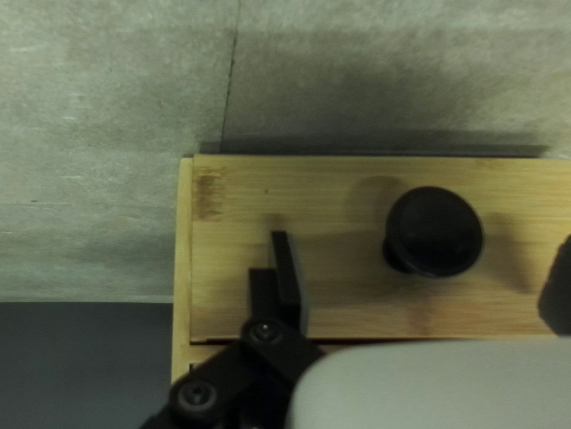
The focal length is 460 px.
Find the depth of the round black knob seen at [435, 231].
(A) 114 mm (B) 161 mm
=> B
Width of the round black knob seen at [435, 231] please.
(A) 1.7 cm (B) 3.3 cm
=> B
